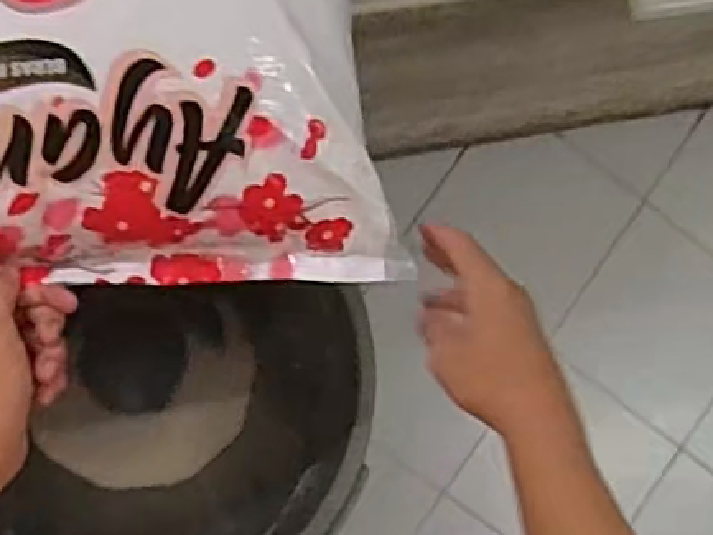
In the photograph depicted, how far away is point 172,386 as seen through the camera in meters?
1.42

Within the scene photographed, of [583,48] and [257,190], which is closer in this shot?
[257,190]

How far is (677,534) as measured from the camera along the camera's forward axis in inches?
62.61

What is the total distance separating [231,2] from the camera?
52.0 centimetres

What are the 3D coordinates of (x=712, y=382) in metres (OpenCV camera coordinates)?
(0.599, 0.199, 1.604)

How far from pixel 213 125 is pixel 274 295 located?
2.898 ft

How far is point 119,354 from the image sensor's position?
140.4 cm

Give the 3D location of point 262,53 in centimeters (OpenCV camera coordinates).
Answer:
(-5.4, -11.9, 53.0)

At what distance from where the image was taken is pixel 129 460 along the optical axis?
1.40m

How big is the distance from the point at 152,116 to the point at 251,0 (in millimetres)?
84

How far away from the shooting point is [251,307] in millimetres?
1408

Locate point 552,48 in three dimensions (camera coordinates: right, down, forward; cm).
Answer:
(20.4, -22.9, 102.4)

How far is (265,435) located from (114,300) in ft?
1.03

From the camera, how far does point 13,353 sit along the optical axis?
52.1 centimetres

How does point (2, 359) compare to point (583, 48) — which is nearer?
point (2, 359)

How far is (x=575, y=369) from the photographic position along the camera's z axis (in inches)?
63.30

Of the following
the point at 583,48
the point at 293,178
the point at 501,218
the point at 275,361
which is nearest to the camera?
the point at 293,178

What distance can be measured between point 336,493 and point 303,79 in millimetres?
507

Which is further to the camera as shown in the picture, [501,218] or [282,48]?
[501,218]

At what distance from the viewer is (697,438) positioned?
1.60 m

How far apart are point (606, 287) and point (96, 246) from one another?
3.910 feet

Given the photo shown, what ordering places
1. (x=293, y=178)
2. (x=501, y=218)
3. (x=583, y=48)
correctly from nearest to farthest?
1. (x=293, y=178)
2. (x=583, y=48)
3. (x=501, y=218)

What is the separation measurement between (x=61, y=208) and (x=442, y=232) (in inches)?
9.84
